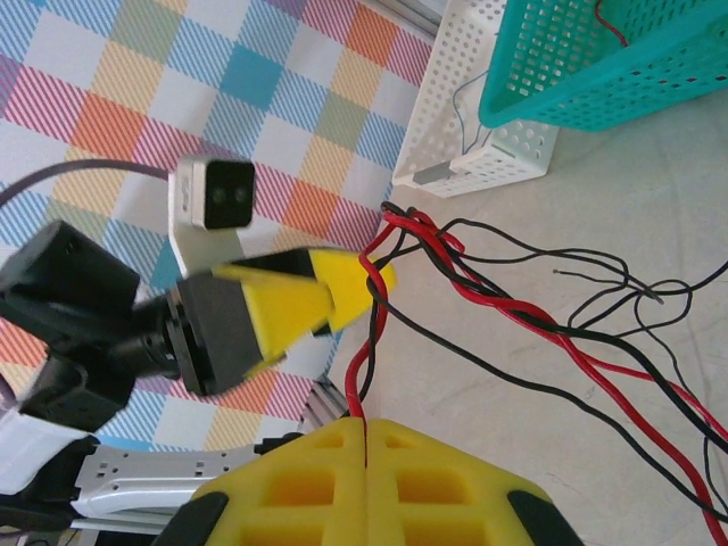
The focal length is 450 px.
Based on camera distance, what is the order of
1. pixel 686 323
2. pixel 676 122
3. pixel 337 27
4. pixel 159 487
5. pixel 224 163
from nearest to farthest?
1. pixel 224 163
2. pixel 686 323
3. pixel 676 122
4. pixel 159 487
5. pixel 337 27

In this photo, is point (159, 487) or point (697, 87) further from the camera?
point (159, 487)

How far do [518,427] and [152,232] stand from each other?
2.048ft

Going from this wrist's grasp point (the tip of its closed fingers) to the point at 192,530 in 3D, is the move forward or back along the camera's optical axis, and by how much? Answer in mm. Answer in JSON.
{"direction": "back", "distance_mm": 36}

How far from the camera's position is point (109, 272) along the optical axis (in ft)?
0.886

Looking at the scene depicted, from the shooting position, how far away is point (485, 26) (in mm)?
643

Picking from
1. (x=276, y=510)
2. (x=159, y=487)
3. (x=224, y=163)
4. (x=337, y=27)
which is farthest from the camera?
(x=337, y=27)

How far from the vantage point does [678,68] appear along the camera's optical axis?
29.0 cm

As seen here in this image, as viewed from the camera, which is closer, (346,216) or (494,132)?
(494,132)

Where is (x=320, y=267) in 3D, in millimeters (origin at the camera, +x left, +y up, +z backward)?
(24, 4, -283)

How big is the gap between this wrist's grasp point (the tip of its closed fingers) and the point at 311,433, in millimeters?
15

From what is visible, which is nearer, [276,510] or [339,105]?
[276,510]

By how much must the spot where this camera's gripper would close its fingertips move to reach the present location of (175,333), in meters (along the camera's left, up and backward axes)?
(0.095, 0.005, -0.136)

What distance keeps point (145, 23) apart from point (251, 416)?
688 millimetres

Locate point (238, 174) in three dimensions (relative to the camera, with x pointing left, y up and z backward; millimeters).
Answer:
(71, 59, -265)

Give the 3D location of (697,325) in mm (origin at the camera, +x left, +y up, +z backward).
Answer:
(-220, -33, -287)

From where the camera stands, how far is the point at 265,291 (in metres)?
0.195

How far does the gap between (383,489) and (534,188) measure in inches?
18.15

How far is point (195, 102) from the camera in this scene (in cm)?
73.9

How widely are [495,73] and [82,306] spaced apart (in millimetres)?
385

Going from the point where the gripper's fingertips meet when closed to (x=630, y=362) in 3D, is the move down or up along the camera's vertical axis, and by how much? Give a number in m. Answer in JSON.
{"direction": "down", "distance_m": 0.028}

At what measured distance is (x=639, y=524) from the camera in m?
0.280

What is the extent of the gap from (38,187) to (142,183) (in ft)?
0.479

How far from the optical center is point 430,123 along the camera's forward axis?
621mm

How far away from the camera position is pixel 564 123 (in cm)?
39.1

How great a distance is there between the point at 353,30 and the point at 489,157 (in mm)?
531

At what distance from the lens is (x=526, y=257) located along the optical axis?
447 millimetres
